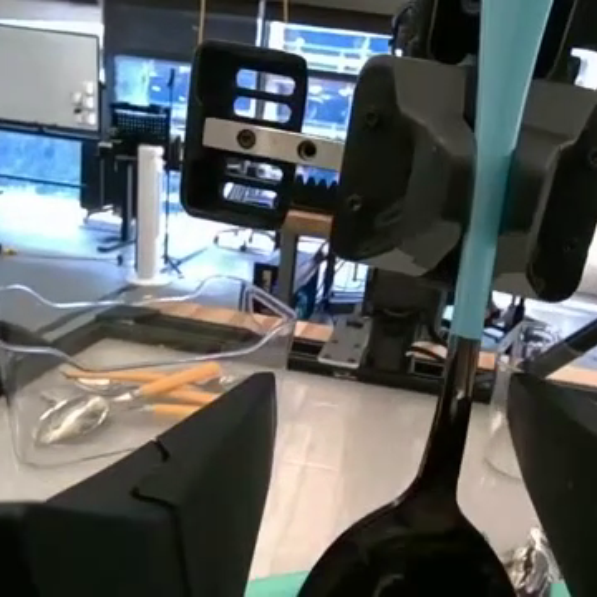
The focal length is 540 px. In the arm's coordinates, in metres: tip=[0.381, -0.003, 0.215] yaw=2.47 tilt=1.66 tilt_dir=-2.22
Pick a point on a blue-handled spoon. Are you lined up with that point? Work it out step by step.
Blue-handled spoon: at (481, 249)
Going straight down, the gripper lands: below the picture
Offset right in the picture: about 0.015 m
Offset up in the picture: about 0.015 m
Picture right, in the arm's axes = (cos(yaw), sin(yaw)) = (cos(2.47), sin(2.47)) = (-0.783, 0.622)
Picture up, in the arm's axes = (-sin(yaw), cos(yaw)) = (-0.622, -0.783)
Move = offset right * picture right + offset up * picture up = 0.015 * (-0.783, 0.622) + 0.015 * (-0.622, -0.783) = (-0.021, -0.002) m
Target = tip + move = (0.381, -0.003) + (-0.021, -0.002) = (0.360, -0.005) m
Length of the move = sqrt((-0.021)^2 + (-0.002)^2) = 0.021 m
Lined up (within 0.02 m)? 0.021 >= 0.02, so no
